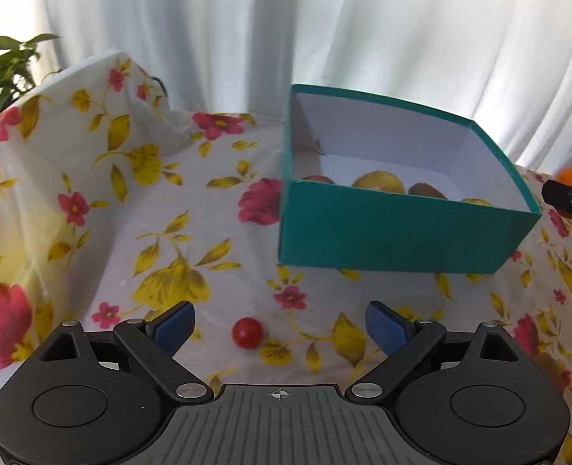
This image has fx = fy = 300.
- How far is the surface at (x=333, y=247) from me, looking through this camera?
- 27.2 centimetres.
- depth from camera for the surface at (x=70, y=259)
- 23.6 centimetres.
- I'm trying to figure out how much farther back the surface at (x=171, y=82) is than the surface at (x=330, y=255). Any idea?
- 15.9 centimetres.
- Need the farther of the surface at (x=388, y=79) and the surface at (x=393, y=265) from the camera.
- The surface at (x=388, y=79).
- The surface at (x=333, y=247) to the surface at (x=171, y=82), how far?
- 40.2 centimetres.
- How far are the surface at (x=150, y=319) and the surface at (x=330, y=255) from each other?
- 18.0 centimetres.
